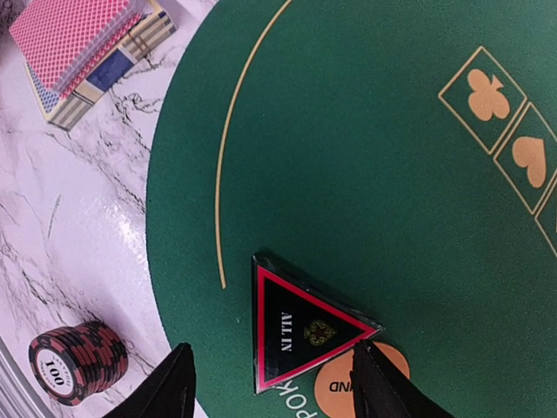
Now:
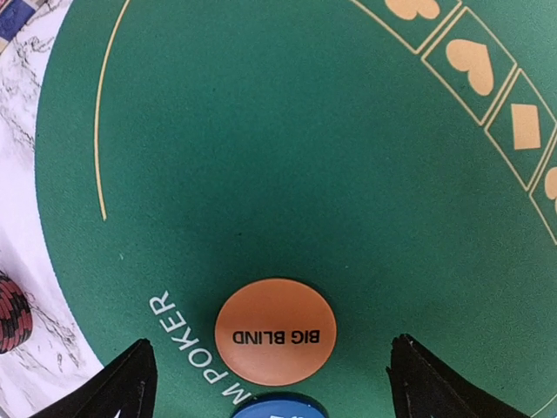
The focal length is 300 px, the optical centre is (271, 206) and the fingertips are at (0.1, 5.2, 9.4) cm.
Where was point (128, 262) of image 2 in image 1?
[244, 325]
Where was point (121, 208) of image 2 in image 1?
[242, 280]
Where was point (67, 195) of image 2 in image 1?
[184, 262]
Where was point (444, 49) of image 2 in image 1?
[511, 147]
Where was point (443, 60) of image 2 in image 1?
[509, 158]
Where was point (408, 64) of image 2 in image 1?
[483, 165]
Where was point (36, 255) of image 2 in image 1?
[142, 309]
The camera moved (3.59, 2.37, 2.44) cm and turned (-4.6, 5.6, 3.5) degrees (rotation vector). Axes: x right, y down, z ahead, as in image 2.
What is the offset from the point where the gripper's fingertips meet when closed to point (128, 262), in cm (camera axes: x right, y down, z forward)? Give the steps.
Same point in image 1: (244, 325)
Lens distortion: too large to triangulate
Depth by eye ~ 11.3 cm
Right of the camera ~ -5.9 cm
Down from the camera ~ 2.3 cm
From the fingertips = (right, down, depth) - fingertips = (-5.9, 2.3, 11.3) - (0.1, 5.2, 9.4) = (-6.0, -2.9, 1.9) cm
Would the fingertips close on that exact spot? no
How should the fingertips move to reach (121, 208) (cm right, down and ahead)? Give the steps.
Same point in image 1: (242, 280)
Lens distortion: too large to triangulate
Depth by eye ~ 11.2 cm
Right of the camera ~ -6.1 cm
Down from the camera ~ 0.1 cm
From the fingertips = (right, down, depth) - fingertips = (-6.1, 0.1, 11.2) - (0.1, 5.2, 9.4) = (-6.2, -5.1, 1.8) cm
Would the fingertips close on that exact spot? no
